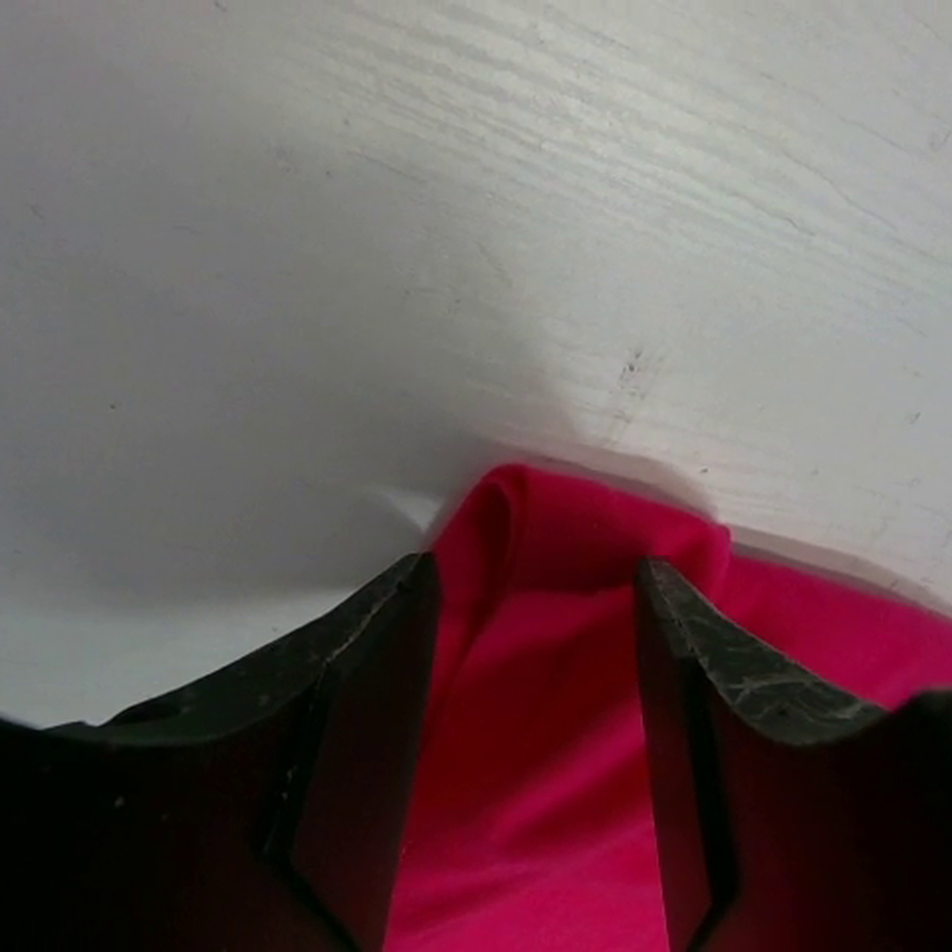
**Are my fingertips within 100 mm of the red cloth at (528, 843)?**
Yes.

